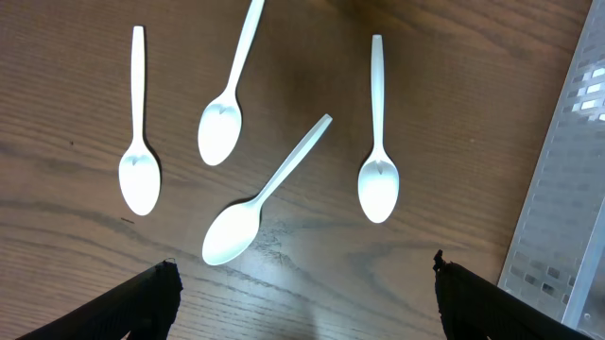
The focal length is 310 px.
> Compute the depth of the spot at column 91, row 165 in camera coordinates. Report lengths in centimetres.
approximately 27.9 centimetres
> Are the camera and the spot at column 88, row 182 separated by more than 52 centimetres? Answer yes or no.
no
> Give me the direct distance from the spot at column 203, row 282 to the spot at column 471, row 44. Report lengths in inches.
approximately 13.0 inches
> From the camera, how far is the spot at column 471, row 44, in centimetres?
approximately 27.8 centimetres
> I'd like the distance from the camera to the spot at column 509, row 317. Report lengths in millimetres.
approximately 63 millimetres
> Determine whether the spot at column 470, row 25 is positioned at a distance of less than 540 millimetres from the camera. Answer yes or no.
yes
